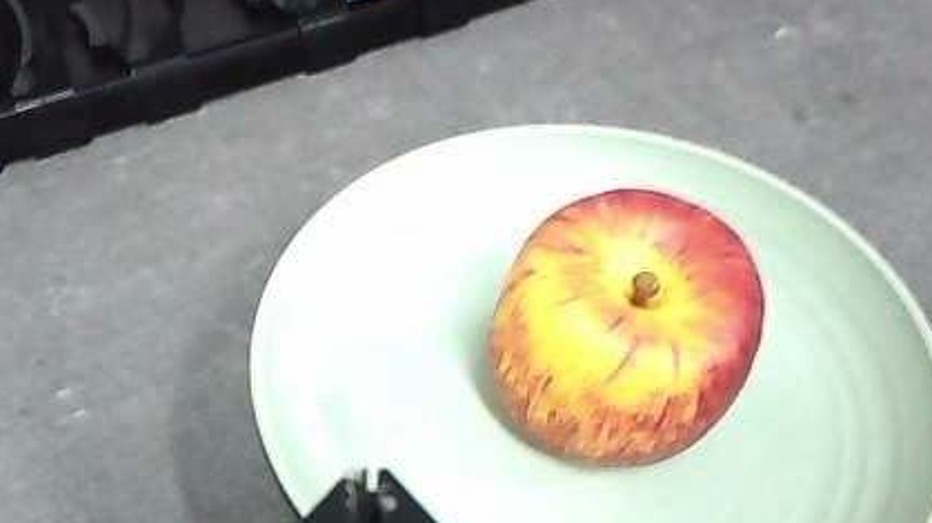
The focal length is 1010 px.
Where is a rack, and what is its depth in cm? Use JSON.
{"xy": [43, 52], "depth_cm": 40.8}
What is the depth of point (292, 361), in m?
0.307
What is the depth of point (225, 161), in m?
0.397
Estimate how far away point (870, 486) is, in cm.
28.0
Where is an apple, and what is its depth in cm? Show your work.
Position in the image: (626, 330)
Endpoints: (576, 459), (676, 198)
Apparent size = √((676 - 576)² + (459 - 198)²) = 280 px
Actual size ≈ 7.6 cm
Depth = focal length · actual size / apparent size = 1010 · 7.6 / 280 = 27.4 cm
